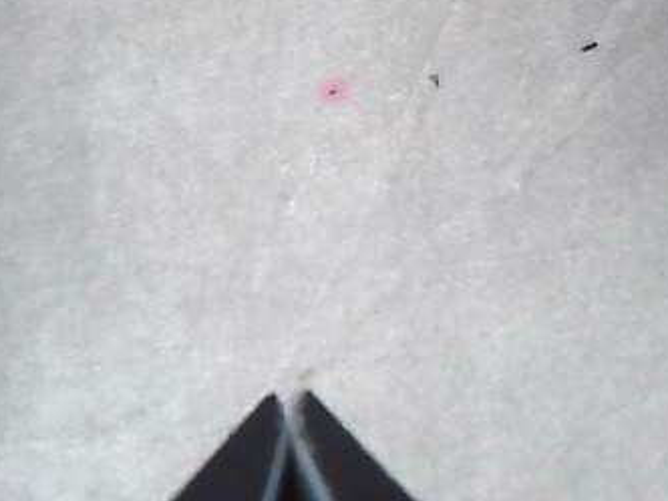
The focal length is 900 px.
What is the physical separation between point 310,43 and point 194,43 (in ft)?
0.152

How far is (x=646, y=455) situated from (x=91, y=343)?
0.660ft

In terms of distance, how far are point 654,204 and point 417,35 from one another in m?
0.100

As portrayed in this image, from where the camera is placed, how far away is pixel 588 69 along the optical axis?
0.313 metres

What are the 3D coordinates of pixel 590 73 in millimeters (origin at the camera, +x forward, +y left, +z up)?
(312, -87, 60)

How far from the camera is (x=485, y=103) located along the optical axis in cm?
31.9

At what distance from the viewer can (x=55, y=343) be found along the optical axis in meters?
0.348

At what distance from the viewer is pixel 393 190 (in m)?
0.324

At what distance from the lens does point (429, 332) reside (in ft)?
1.041

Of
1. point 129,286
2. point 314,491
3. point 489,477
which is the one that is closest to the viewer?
point 314,491

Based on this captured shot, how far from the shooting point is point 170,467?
333 millimetres

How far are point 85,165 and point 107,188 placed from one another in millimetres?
13

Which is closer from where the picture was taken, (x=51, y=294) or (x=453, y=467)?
(x=453, y=467)

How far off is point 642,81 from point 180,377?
19.3 cm

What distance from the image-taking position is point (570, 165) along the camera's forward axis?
1.022ft

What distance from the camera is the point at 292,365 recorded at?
0.327 meters

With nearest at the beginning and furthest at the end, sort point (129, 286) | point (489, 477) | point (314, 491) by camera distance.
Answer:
point (314, 491) < point (489, 477) < point (129, 286)

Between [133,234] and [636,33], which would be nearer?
[636,33]

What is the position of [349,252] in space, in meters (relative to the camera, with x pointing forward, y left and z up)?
(0.326, -0.005, -0.001)

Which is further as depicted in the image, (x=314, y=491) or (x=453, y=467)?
(x=453, y=467)

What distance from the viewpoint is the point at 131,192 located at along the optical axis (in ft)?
1.134

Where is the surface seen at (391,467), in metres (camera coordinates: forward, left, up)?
(0.317, -0.020, -0.075)

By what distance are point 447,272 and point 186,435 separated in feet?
0.371
